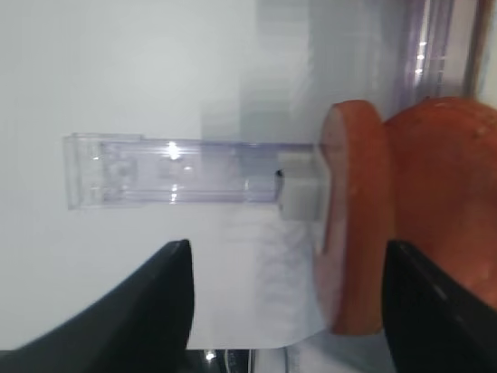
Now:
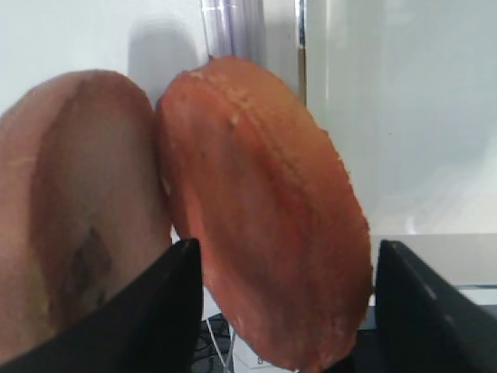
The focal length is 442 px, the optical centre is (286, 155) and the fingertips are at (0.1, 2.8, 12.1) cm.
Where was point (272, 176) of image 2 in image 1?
out of view
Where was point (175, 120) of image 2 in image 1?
[402, 139]
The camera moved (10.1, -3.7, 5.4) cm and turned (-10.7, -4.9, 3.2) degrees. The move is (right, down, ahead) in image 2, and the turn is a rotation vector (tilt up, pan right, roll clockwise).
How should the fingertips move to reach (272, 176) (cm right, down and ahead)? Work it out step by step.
Match in image 1: out of view, so can't triangulate
Depth: about 10.2 cm
Right of the camera = (x - centre x) * depth / focal length = (272 - 286) * 10.2 / 442 = -0.3 cm
Down from the camera = (y - centre y) * depth / focal length = (176 - 155) * 10.2 / 442 = 0.5 cm
From the fingertips = (right, down, depth) - fingertips = (-0.3, 0.5, 10.2) - (0.1, 2.8, 12.1) = (-0.4, -2.3, -1.9) cm
Between the fingers? no
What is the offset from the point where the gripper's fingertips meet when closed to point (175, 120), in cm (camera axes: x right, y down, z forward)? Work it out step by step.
Match in image 1: (402, 139)
Lens distortion: small
Without the rotation = (402, 139) rotated by (10.7, 4.9, -3.2) degrees = (444, 45)
Parallax in x = 444 - 175 = 269 px
Pixels from centre = 444 - 286 = 158 px
Depth = (focal length * move right - pixels from centre * move ahead) / parallax = (442 * 10.1 - 158 * 5.4) / 269 = (4464.2 - 853.2) / 269 = 3611 / 269 = 13.4 cm
Right of the camera = (x - centre x) * depth / focal length = (175 - 286) * 13.4 / 442 = -3.4 cm
Down from the camera = (y - centre y) * depth / focal length = (120 - 155) * 13.4 / 442 = -1.1 cm
From the fingertips = (right, down, depth) - fingertips = (-3.4, -1.1, 13.4) - (0.1, 2.8, 12.1) = (-3.5, -3.9, 1.3) cm
Between the fingers? no
